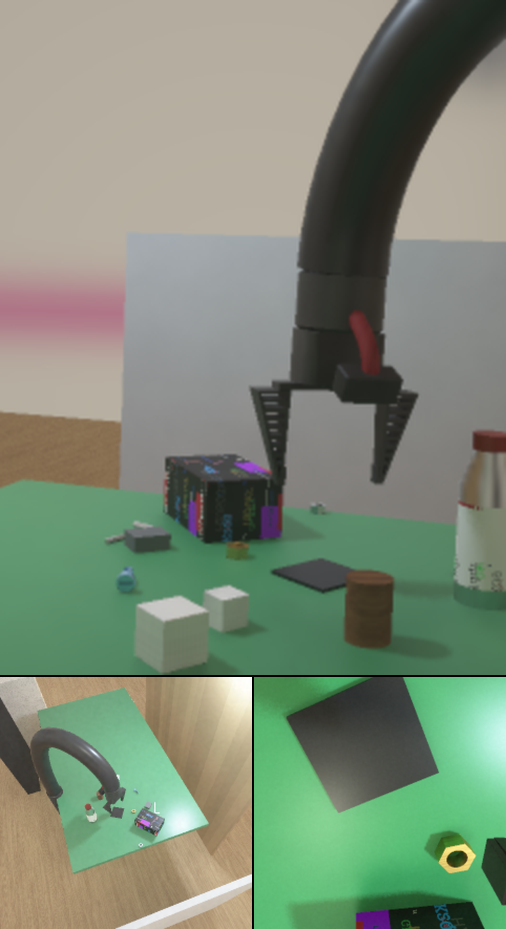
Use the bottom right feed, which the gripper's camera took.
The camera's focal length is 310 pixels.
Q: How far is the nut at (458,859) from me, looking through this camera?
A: 19.9 cm.
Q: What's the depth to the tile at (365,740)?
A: 15.7 cm.
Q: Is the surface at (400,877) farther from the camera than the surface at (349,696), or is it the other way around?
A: The surface at (400,877).
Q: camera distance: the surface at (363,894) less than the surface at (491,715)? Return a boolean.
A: False
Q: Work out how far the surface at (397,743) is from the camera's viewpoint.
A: 15.9 cm.
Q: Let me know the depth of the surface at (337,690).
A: 14.7 cm.
